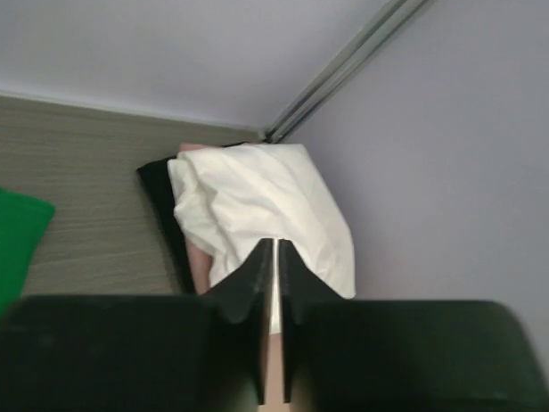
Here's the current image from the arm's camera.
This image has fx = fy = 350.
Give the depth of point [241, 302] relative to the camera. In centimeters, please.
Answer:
8.1 cm
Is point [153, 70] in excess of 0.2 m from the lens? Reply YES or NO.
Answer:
YES
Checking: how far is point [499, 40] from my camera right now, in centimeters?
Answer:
38.2 cm
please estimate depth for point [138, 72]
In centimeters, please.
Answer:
44.5 cm
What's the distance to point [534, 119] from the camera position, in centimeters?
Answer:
36.0 cm
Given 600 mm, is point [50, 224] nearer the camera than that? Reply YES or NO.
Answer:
YES
